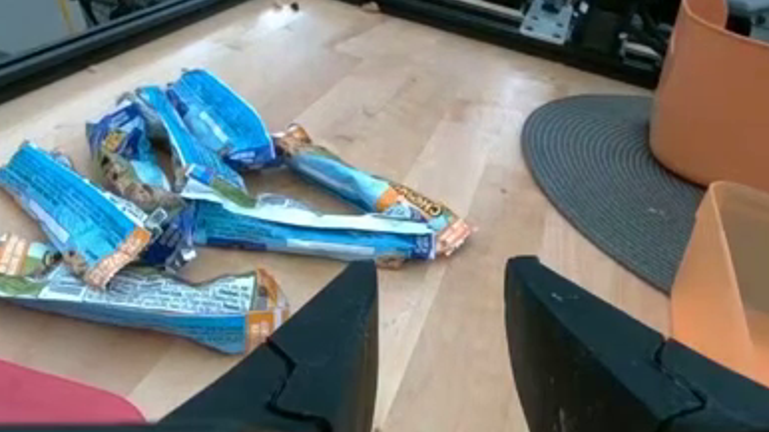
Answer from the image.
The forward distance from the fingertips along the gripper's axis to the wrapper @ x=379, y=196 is 9.3 in.
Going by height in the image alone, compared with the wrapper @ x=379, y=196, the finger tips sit lower.
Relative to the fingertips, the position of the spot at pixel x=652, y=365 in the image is lower.
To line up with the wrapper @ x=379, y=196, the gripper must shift left.
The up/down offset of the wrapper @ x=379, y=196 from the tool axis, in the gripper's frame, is 3.3 in down.
